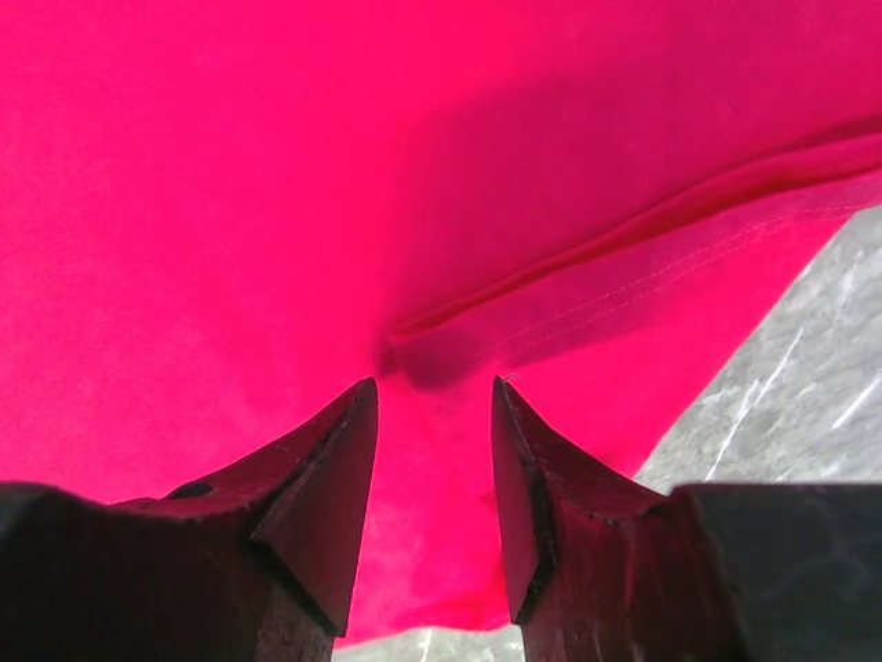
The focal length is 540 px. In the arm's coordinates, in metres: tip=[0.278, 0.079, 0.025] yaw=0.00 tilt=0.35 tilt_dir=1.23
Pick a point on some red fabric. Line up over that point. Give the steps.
Red fabric: at (276, 207)
Going straight down, the gripper lands at: (429, 372)
Gap right in the picture ≈ -0.036 m
Gap up in the picture ≈ 0.050 m
Picture right, in the arm's axes = (cos(yaw), sin(yaw)) = (cos(0.00), sin(0.00)) = (1.000, 0.000)
Picture up, in the arm's axes = (-sin(yaw), cos(yaw)) = (0.000, 1.000)
Move = gap right × picture right + gap up × picture up = -0.036 × (1.000, 0.000) + 0.050 × (0.000, 1.000) = (-0.036, 0.050) m
New position = tip + move = (0.278, 0.079) + (-0.036, 0.050) = (0.242, 0.129) m
Distance to move = √((-0.036)² + 0.050²) = 0.062 m
Already lined up (within 0.02 m)? 0.062 ≥ 0.02, so no
